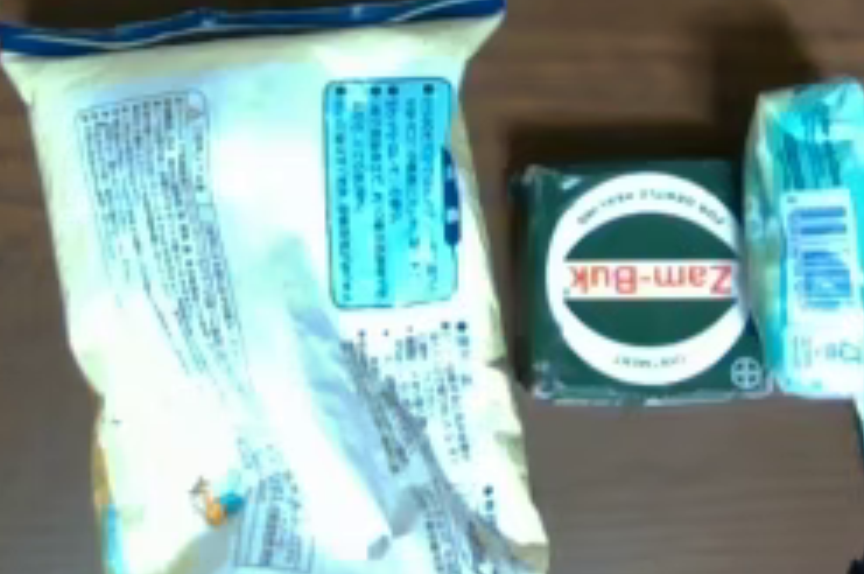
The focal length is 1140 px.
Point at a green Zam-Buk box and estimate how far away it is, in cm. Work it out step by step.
Location: (638, 320)
Edges: (635, 167), (648, 401)
Span in the image = sqrt((648 - 635)^2 + (401 - 167)^2) = 234 px
Actual span: about 6.1 cm
Depth = focal length * actual span / span in the image = 1140 * 6.1 / 234 = 29.7 cm
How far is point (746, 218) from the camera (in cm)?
29.2
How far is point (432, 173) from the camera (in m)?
0.292
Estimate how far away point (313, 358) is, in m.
0.284
